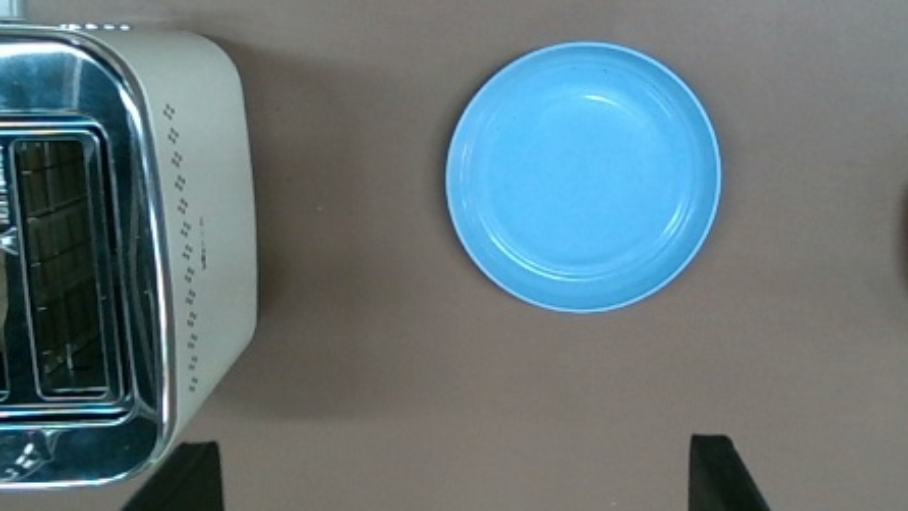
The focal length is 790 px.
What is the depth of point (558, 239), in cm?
59.1
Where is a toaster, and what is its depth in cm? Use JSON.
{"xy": [104, 129], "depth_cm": 39.3}
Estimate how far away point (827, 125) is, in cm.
59.2
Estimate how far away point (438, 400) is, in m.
0.615
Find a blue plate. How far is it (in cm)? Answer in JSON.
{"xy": [583, 167], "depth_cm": 58.4}
